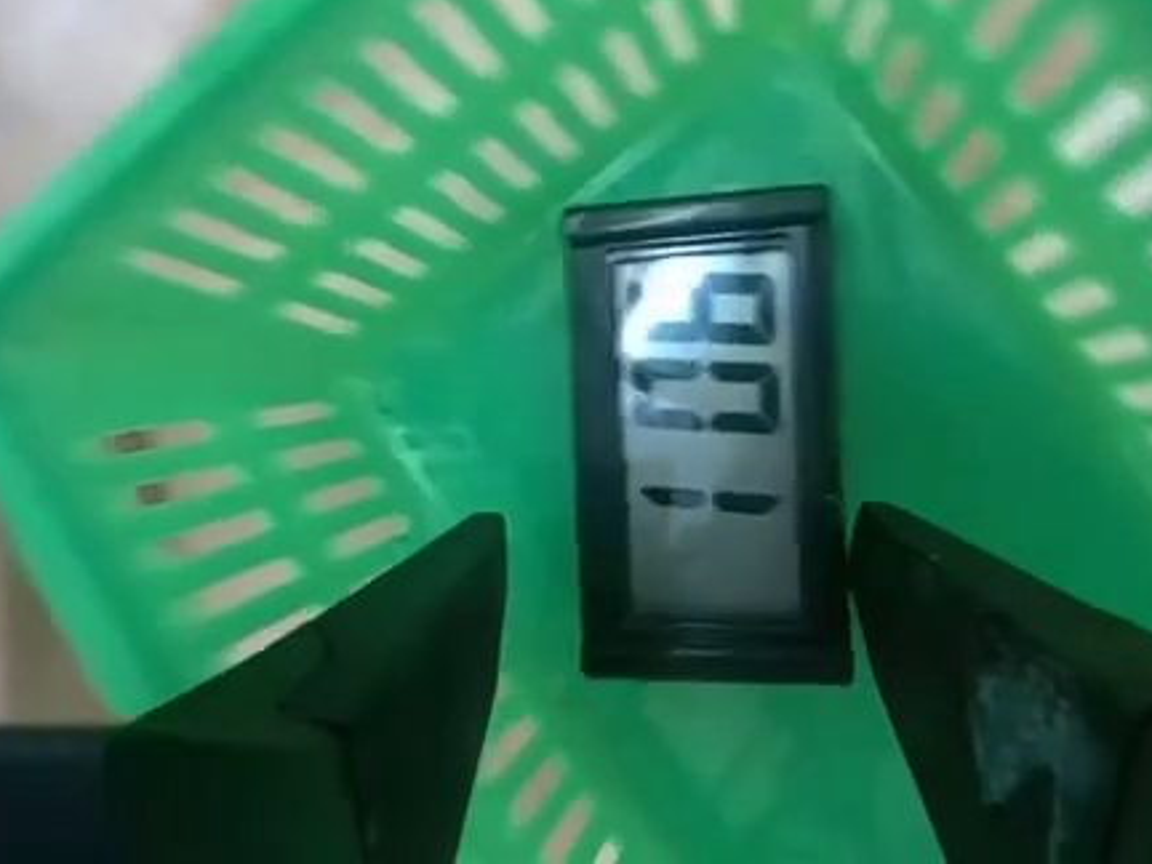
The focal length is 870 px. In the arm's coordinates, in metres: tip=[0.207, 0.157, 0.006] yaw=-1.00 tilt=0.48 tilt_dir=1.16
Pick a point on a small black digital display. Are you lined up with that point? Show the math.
Small black digital display: at (705, 425)
Going straight down, the gripper lands at: (690, 542)
Gap right in the image ≈ 0.004 m
Gap up in the image ≈ 0.015 m
Image right, in the arm's axes = (cos(yaw), sin(yaw)) = (cos(-1.00), sin(-1.00)) = (0.540, -0.841)
Image up, in the arm's axes = (-sin(yaw), cos(yaw)) = (0.841, 0.540)
Move = gap right × image right + gap up × image up = 0.004 × (0.540, -0.841) + 0.015 × (0.841, 0.540) = (0.015, 0.005) m
New position = tip + move = (0.207, 0.157) + (0.015, 0.005) = (0.222, 0.162) m
Distance to move = √(0.015² + 0.005²) = 0.016 m
Lined up (within 0.02 m)? 0.016 < 0.02, so yes
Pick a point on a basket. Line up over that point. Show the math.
Basket: at (289, 305)
Going straight down, the gripper lands at: (690, 542)
Gap right in the image ≈ -0.049 m
Gap up in the image ≈ 0.030 m
Image right, in the arm's axes = (cos(yaw), sin(yaw)) = (cos(-1.00), sin(-1.00)) = (0.540, -0.841)
Image up, in the arm's axes = (-sin(yaw), cos(yaw)) = (0.841, 0.540)
Move = gap right × image right + gap up × image up = -0.049 × (0.540, -0.841) + 0.030 × (0.841, 0.540) = (-0.001, 0.057) m
New position = tip + move = (0.207, 0.157) + (-0.001, 0.057) = (0.206, 0.214) m
Distance to move = √((-0.001)² + 0.057²) = 0.057 m
Lined up to begin with (within 0.02 m)? 0.057 ≥ 0.02, so no
